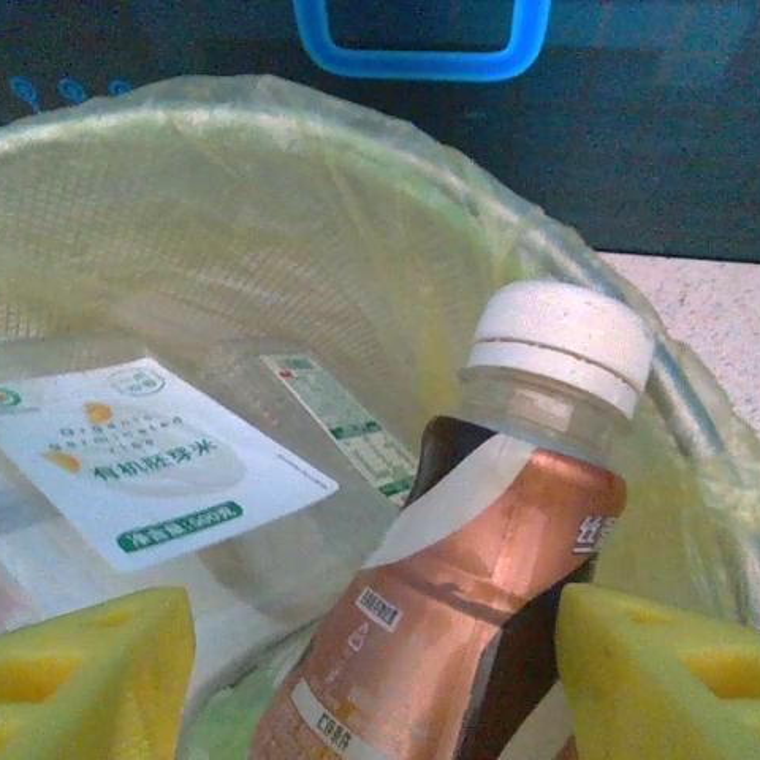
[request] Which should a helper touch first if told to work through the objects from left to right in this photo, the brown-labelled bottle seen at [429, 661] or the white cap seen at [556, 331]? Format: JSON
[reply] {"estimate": "the brown-labelled bottle"}
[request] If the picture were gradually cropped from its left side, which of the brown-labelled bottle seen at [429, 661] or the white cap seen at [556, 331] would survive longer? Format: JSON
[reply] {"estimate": "the white cap"}
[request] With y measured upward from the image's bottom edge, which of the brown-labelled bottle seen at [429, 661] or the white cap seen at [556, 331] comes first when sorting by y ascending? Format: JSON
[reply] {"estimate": "the brown-labelled bottle"}
